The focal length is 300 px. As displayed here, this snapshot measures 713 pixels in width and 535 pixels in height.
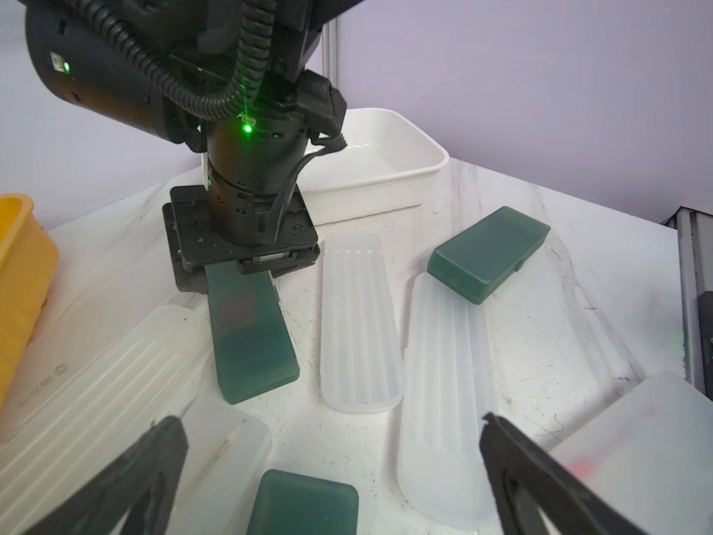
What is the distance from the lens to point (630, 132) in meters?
0.511

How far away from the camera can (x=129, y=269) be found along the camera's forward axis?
1.168ft

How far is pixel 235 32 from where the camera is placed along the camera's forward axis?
0.409 ft

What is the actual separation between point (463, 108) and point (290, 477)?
0.670 meters

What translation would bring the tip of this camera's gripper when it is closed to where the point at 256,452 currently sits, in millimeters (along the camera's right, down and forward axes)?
(-67, 76, 120)

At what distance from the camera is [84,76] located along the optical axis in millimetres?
137

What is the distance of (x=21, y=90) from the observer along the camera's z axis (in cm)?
34.3

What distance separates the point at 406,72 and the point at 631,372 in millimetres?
626

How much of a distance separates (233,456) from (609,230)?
56.5 centimetres

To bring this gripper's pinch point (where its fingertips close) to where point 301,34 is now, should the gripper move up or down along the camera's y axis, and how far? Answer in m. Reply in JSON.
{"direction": "up", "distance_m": 0.137}

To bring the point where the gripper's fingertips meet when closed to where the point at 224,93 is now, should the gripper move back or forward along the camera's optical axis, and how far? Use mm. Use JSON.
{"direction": "forward", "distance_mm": 39}

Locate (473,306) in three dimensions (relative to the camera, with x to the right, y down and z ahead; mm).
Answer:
(129, 40, 344)

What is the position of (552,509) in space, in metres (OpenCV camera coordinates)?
(0.043, 0.050, 0.070)

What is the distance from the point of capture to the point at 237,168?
0.164 meters

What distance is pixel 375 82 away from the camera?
0.709 meters

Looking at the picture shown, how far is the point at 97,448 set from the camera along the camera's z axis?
0.222 m

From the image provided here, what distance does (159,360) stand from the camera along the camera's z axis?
0.896ft

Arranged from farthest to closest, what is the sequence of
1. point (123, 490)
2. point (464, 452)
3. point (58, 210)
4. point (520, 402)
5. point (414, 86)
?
point (414, 86)
point (58, 210)
point (520, 402)
point (464, 452)
point (123, 490)

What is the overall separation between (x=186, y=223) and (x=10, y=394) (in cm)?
22.1

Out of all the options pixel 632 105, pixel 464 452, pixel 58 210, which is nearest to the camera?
pixel 464 452

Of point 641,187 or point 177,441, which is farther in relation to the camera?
point 641,187

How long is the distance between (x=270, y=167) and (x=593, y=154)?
618 mm

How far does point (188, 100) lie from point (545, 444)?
33.6 cm

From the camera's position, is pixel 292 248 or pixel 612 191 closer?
pixel 292 248

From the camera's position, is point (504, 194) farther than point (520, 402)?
Yes

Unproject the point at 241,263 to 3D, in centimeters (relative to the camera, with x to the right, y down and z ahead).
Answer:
(-8.9, -0.3, 22.6)

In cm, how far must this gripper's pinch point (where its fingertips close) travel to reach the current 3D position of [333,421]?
17.5
